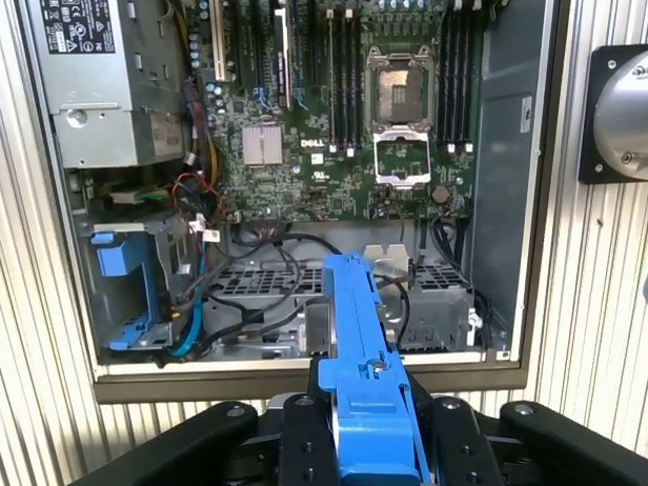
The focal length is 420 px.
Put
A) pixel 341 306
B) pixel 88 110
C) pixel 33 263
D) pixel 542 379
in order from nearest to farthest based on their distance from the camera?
1. pixel 341 306
2. pixel 88 110
3. pixel 33 263
4. pixel 542 379

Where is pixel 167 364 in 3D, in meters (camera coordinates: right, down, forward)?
(-0.145, 0.113, 0.385)

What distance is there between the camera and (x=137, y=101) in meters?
0.344

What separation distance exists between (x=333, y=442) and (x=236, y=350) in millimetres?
342

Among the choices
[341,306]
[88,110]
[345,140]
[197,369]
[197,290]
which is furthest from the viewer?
[345,140]

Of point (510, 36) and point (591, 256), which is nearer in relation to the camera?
point (510, 36)

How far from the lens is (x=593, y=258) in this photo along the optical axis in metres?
0.557

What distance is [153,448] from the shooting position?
94 mm

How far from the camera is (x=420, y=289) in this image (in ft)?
1.519

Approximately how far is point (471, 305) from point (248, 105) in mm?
331

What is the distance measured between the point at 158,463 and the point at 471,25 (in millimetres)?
504

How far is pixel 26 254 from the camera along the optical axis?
54.6 cm

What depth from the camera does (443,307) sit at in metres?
0.459

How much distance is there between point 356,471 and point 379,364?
41 millimetres

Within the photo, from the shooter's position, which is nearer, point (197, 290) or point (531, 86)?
point (531, 86)

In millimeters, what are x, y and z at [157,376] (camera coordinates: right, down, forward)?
(-157, 126, 390)

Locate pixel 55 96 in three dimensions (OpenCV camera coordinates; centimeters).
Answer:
(-21.4, -11.7, 33.0)

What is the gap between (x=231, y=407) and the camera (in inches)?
4.36

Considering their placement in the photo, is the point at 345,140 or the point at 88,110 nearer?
the point at 88,110

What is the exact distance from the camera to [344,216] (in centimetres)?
51.5

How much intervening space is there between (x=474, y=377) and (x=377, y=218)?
0.699ft

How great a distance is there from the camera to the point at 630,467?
0.088 m

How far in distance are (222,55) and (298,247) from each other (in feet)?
0.781
